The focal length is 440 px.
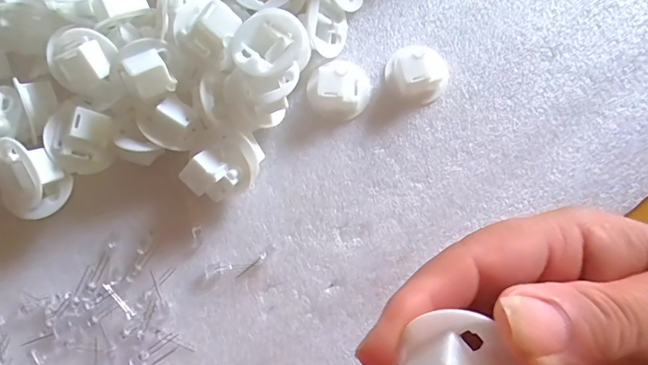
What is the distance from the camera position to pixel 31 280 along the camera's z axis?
0.706 ft

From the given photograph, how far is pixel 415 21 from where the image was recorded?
0.808 ft

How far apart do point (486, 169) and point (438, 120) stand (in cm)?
3.5

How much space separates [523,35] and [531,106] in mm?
41

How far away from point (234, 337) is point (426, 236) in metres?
0.11

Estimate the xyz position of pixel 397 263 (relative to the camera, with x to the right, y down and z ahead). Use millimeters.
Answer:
(37, 40, 220)

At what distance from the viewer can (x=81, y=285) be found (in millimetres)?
215

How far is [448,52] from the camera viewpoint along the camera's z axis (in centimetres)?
24.3

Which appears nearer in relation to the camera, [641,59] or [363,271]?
[363,271]

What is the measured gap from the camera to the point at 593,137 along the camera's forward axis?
9.20 inches

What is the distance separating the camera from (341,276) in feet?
0.72

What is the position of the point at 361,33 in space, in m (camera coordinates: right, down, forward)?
(0.021, -0.082, 0.245)

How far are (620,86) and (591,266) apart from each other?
0.524ft

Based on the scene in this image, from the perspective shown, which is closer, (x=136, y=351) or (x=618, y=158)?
(x=136, y=351)

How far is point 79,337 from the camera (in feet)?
0.69

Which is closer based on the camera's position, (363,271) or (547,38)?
(363,271)

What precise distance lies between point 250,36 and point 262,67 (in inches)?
0.76

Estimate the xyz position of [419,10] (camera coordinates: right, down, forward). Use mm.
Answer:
(54, -96, 248)

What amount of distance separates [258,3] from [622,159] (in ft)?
0.67

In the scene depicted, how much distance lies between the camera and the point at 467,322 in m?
0.11

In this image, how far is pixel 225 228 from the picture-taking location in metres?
0.22
